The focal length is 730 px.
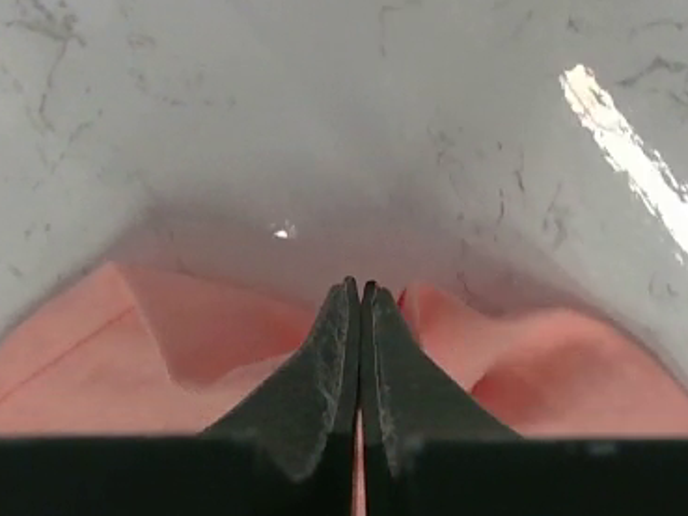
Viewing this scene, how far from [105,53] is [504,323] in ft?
0.39

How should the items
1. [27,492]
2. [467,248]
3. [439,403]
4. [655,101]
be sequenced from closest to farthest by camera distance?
1. [27,492]
2. [439,403]
3. [655,101]
4. [467,248]

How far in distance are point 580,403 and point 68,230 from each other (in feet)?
0.47

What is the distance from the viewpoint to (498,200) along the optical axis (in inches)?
6.77

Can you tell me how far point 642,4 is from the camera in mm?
150

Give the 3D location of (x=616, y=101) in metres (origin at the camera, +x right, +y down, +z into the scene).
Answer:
(0.061, -0.035, 0.159)

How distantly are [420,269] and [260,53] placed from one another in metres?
0.07

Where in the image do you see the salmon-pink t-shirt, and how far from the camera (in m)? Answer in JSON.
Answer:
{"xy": [562, 373], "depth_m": 0.187}

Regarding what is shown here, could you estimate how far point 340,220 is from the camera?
0.18 metres

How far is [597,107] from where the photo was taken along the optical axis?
0.16m

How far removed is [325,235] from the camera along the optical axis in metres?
0.18

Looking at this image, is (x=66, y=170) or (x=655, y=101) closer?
(x=655, y=101)

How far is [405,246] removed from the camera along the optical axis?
0.18m

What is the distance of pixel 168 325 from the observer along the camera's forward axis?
0.663 feet

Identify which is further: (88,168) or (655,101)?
(88,168)

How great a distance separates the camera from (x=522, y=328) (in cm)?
18.2

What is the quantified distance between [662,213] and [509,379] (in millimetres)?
58

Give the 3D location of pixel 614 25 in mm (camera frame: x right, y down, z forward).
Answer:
(59, -51, 153)
